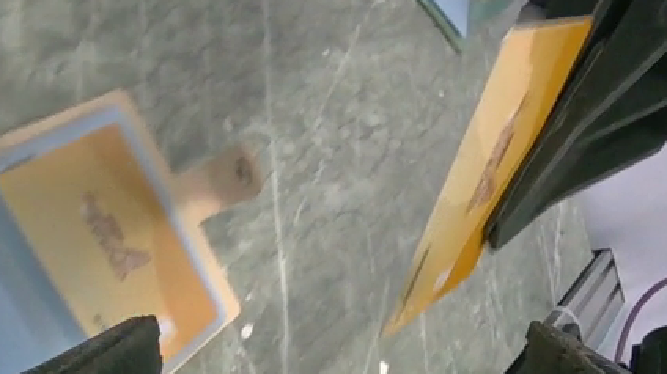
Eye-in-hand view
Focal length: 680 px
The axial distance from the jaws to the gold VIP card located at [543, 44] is 6 centimetres.
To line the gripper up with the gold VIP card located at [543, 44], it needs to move 5 centimetres right.
